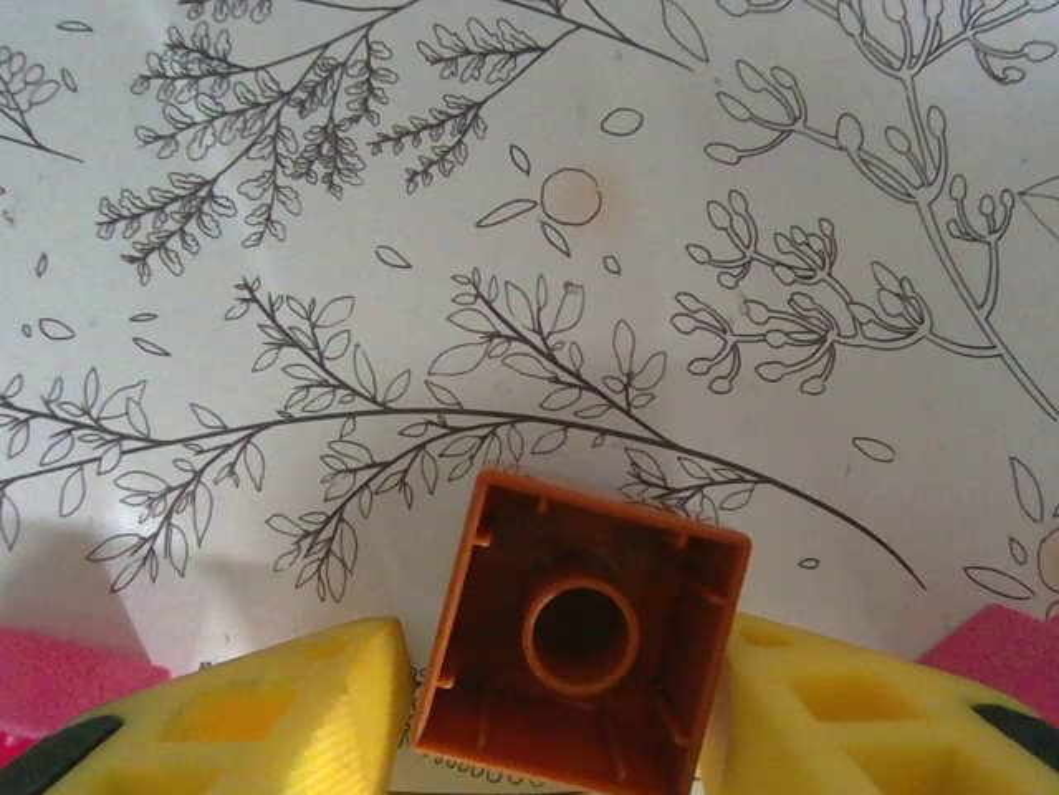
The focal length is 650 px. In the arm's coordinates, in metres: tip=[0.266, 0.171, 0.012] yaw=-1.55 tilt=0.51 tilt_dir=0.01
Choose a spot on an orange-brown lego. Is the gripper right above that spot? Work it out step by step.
Orange-brown lego: at (579, 638)
Going straight down, the gripper lands at: (542, 643)
Offset right in the image ~ 0.005 m
Offset up in the image ~ 0.003 m
Image right, in the arm's axes = (cos(yaw), sin(yaw)) = (cos(-1.55), sin(-1.55)) = (0.021, -1.000)
Image up, in the arm's axes = (-sin(yaw), cos(yaw)) = (1.000, 0.021)
Move = offset right * image right + offset up * image up = 0.005 * (0.021, -1.000) + 0.003 * (1.000, 0.021) = (0.003, -0.005) m
Target = tip + move = (0.266, 0.171) + (0.003, -0.005) = (0.269, 0.166) m
Length of the move = sqrt(0.003**2 + (-0.005)**2) = 0.006 m
Lined up (within 0.02 m)? 0.006 < 0.02, so yes
